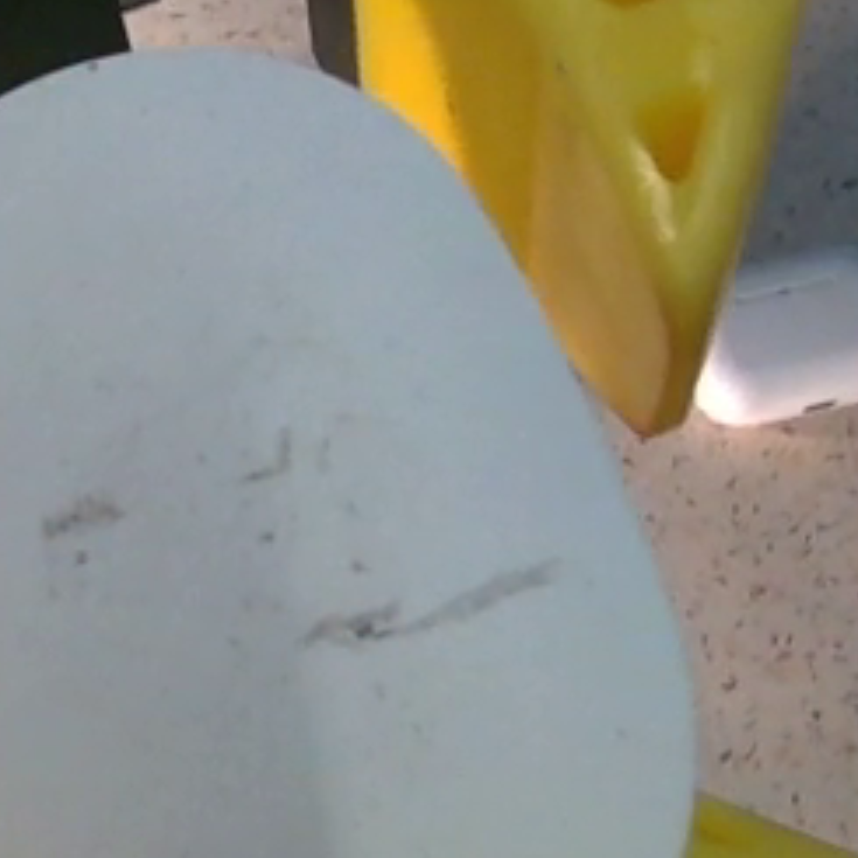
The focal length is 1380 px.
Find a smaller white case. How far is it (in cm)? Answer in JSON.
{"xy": [814, 334], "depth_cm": 35.0}
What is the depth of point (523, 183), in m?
0.103
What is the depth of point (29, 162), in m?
0.075
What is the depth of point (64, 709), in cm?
6.3
